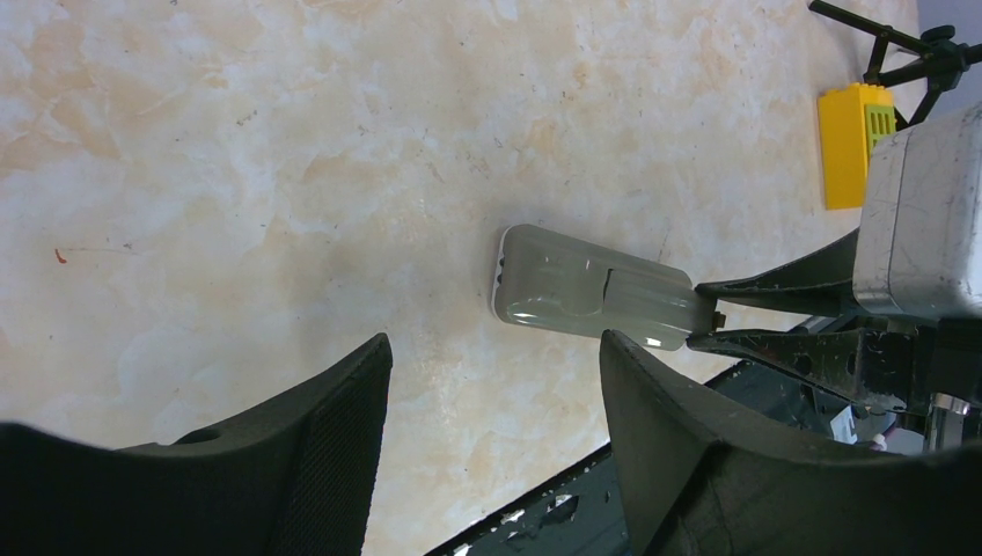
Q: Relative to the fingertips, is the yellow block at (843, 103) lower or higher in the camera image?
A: higher
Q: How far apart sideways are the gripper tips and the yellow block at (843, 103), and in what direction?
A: right 285mm
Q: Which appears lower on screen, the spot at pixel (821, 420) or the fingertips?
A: the spot at pixel (821, 420)
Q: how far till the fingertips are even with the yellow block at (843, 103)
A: 294mm
